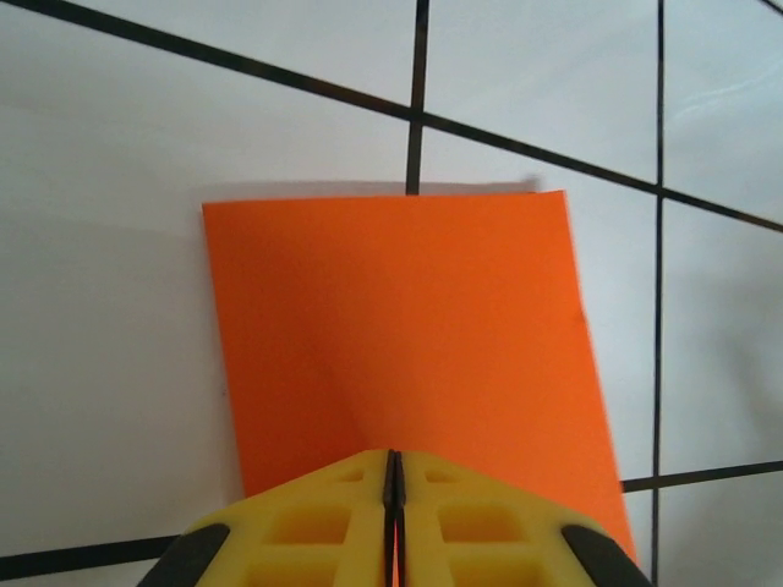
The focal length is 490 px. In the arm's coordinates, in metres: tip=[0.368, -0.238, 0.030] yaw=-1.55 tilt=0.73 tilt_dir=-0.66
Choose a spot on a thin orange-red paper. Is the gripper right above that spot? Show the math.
Thin orange-red paper: pixel (389, 323)
Going straight down, the gripper lands at: (352, 450)
Error right in the picture ≈ -0.002 m
Error up in the picture ≈ 0.029 m
Picture right, in the arm's axes = (cos(yaw), sin(yaw)) = (cos(-1.55), sin(-1.55)) = (0.021, -1.000)
Picture up, in the arm's axes = (-sin(yaw), cos(yaw)) = (1.000, 0.021)
Move = error right · picture right + error up · picture up = -0.002 · (0.021, -1.000) + 0.029 · (1.000, 0.021) = (0.029, 0.003) m
Target = tip + move = (0.368, -0.238) + (0.029, 0.003) = (0.397, -0.235) m
Distance to move = √(0.029² + 0.003²) = 0.029 m
Lined up (within 0.02 m)? 0.029 ≥ 0.02, so no
